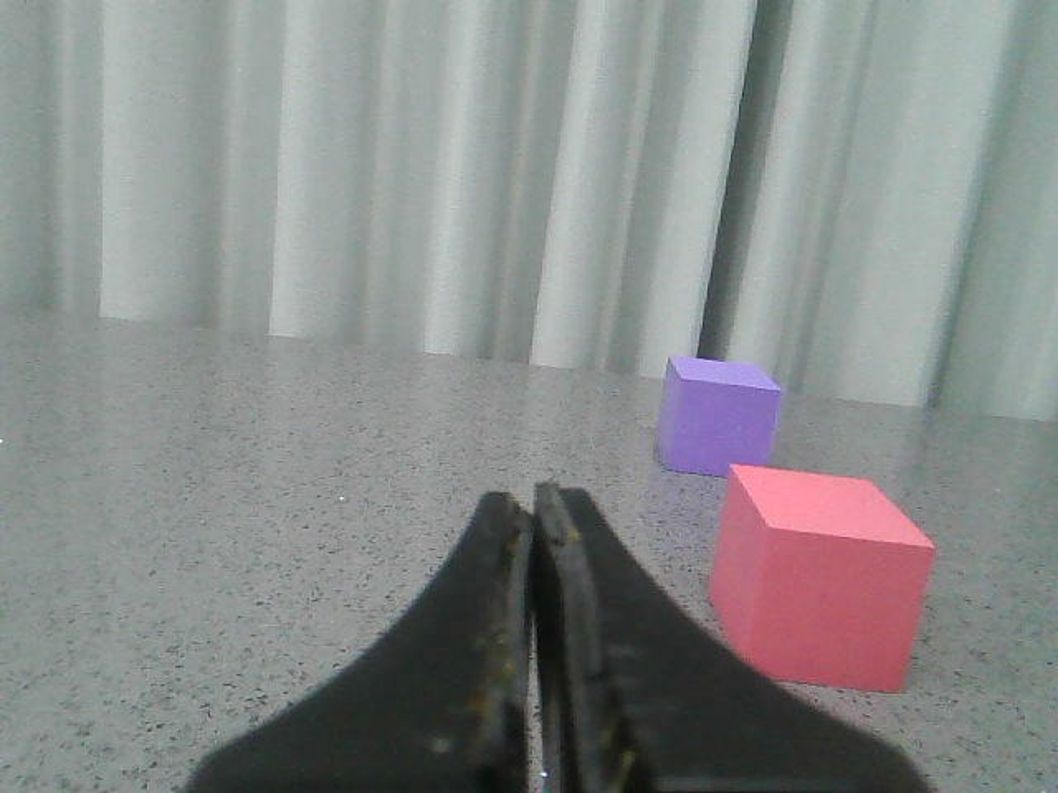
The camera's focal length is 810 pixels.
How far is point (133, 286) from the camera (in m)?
0.702
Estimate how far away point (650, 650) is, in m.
0.075
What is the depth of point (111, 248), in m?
0.687
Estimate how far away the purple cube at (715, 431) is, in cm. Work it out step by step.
Actual span ≈ 7.3 cm
Endpoints: (709, 474), (727, 363)
Apparent span = √((727 − 709)² + (474 − 363)²) = 112 px
Depth = focal length × actual span / apparent span = 810 × 7.3 / 112 = 52.8 cm
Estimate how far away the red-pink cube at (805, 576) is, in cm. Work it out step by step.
Actual span ≈ 8.1 cm
Endpoints: (715, 560), (923, 597)
Apparent span = √((923 − 715)² + (597 − 560)²) = 211 px
Depth = focal length × actual span / apparent span = 810 × 8.1 / 211 = 31.1 cm
